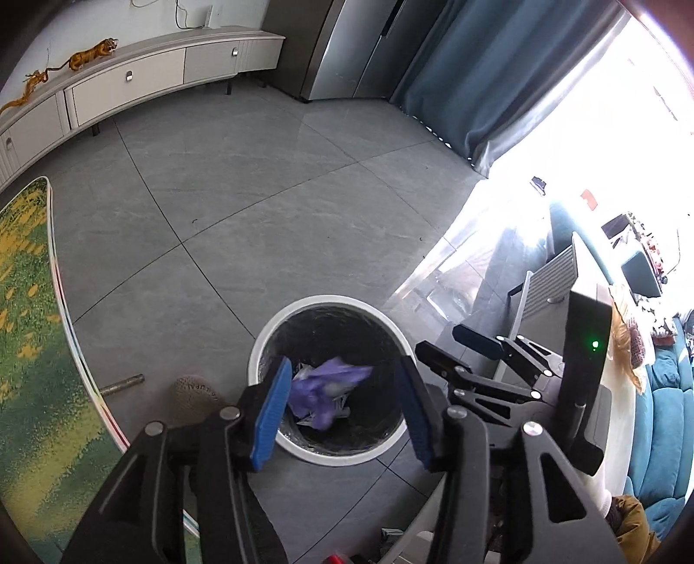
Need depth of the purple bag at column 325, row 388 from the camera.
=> Approximately 443 mm
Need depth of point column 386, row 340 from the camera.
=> Approximately 424 mm
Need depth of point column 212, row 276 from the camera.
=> Approximately 625 mm
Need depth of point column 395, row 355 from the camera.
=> Approximately 416 mm
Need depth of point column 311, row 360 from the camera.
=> Approximately 519 mm
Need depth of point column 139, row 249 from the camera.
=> Approximately 577 mm
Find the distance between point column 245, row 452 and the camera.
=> Approximately 63 mm
